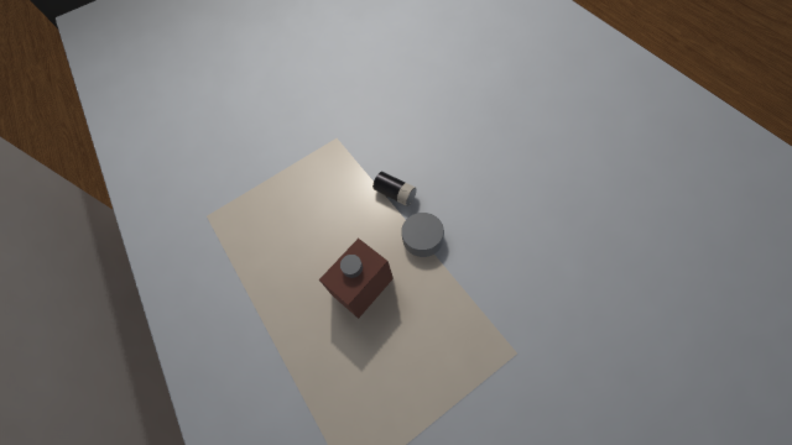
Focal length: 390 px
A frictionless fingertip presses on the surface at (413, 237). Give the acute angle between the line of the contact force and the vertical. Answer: 1°.
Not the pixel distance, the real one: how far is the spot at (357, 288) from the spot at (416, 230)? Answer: 10.6 cm.
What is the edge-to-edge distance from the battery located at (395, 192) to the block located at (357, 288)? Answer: 7.9 cm.
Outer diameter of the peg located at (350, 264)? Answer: 2.1 cm.
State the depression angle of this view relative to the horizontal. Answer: 62°.
